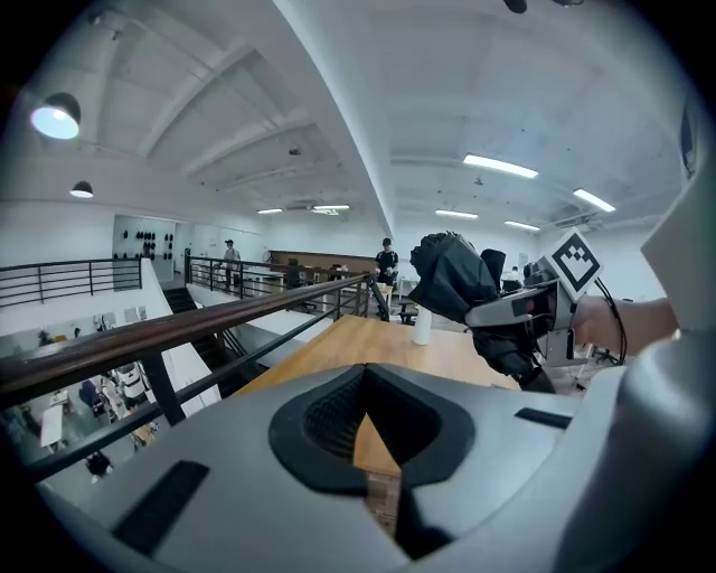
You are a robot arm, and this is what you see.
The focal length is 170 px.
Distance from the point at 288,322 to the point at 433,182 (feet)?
15.2
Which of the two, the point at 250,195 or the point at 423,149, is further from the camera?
point at 250,195
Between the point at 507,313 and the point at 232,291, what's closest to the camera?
point at 507,313
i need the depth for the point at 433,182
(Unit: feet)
12.1
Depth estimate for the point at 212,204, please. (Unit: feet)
13.8
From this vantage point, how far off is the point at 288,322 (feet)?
9.7
